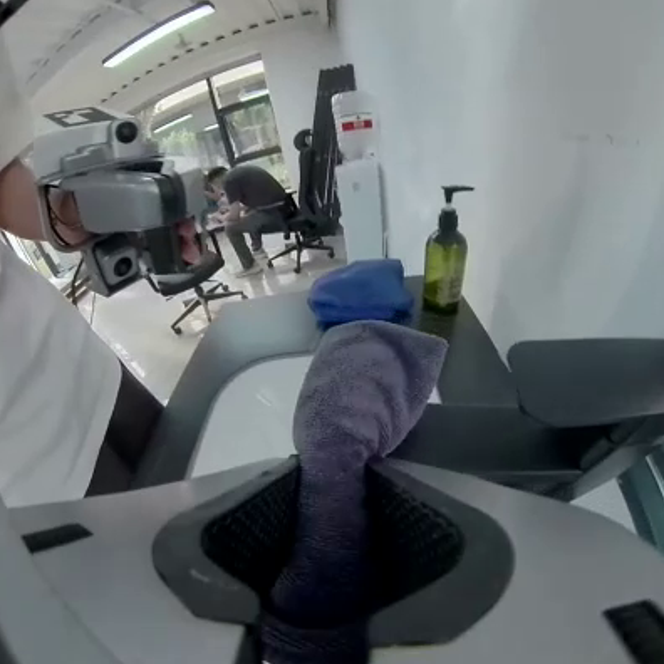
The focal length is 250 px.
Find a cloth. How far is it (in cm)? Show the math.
Pixel: (368, 289)
Endpoints: (308, 294), (406, 289)
Apparent size = √((406 - 308)² + (294 - 289)²) = 98 px
Actual size ≈ 15.6 cm
Depth = focal length × actual size / apparent size = 250 × 15.6 / 98 = 39.8 cm
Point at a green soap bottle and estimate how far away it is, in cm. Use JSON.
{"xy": [446, 247], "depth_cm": 31.5}
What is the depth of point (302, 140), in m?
1.679
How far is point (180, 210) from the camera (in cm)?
10.9
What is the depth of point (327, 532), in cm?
9.1
